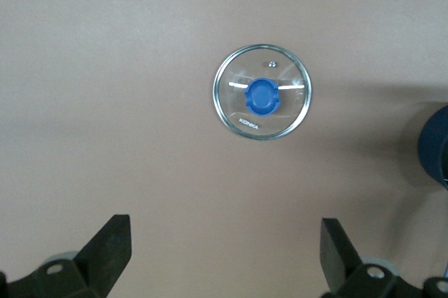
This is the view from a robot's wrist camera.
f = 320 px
Query: At which pixel can you see the lid, and how far away, in inches?
Result: 264,91, 20.6 in
